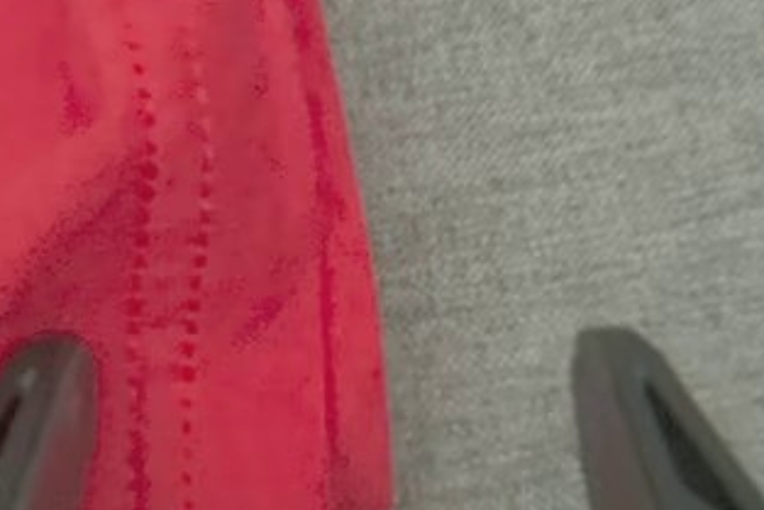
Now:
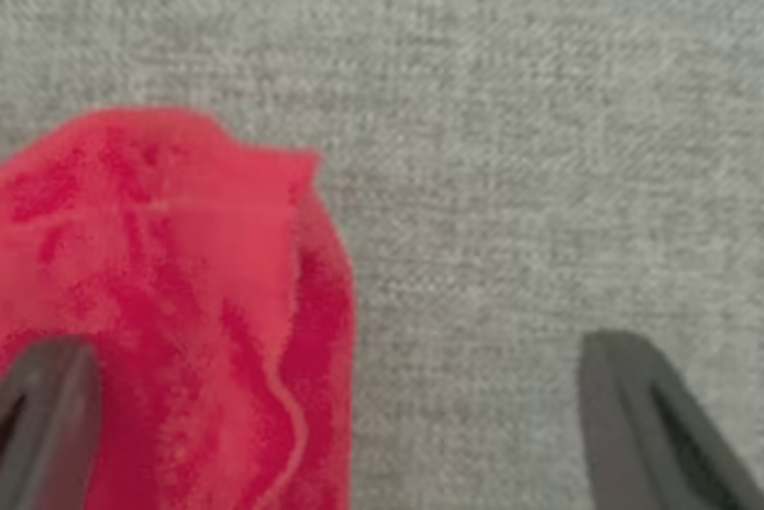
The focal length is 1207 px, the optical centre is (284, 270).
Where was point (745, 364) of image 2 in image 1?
out of view
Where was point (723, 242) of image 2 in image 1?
out of view
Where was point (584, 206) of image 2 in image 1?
out of view
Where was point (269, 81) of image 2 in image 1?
out of view
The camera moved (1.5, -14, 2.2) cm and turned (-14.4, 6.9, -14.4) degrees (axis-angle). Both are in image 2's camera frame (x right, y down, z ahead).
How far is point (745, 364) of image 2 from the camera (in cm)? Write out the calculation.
Same point in image 1: out of view, so can't triangulate
Estimated depth ≈ 12.1 cm
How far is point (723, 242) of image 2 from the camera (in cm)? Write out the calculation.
Same point in image 1: out of view, so can't triangulate
Estimated depth ≈ 12.3 cm
